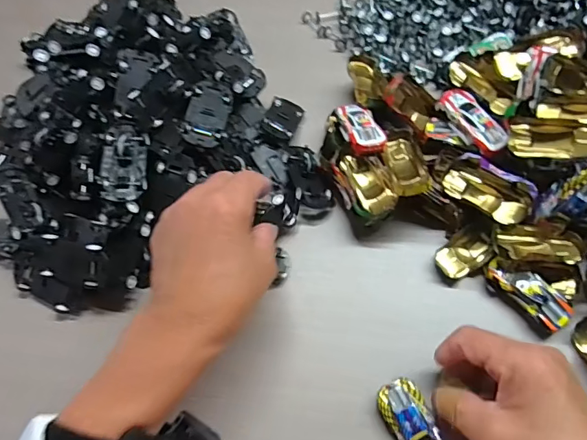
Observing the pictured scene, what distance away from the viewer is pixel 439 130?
360mm

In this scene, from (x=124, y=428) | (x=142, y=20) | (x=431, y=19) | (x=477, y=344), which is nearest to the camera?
(x=124, y=428)

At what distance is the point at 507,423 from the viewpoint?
236mm

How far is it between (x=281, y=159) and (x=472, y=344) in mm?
210

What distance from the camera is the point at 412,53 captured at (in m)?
0.44

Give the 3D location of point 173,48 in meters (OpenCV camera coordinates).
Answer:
(-0.100, -0.143, 0.396)

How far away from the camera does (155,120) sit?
1.198ft

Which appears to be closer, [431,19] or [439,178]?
[439,178]

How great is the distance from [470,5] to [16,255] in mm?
462

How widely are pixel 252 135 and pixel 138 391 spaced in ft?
0.71

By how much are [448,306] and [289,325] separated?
0.386ft

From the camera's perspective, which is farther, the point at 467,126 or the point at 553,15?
the point at 553,15

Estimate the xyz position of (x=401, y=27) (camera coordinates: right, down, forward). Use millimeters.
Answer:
(105, -187, 444)

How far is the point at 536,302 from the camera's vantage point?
0.31 m

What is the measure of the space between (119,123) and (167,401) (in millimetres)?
216

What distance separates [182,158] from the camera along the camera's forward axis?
13.83 inches

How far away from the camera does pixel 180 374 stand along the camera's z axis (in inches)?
10.00

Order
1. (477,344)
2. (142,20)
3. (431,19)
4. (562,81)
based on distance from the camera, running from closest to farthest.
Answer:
(477,344)
(562,81)
(142,20)
(431,19)

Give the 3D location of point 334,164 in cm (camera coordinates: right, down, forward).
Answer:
(3.2, -4.4, 36.4)

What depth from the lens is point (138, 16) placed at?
1.281ft

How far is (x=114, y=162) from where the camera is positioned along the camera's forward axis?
351 mm

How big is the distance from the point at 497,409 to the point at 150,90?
319 millimetres

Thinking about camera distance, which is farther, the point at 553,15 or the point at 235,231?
the point at 553,15
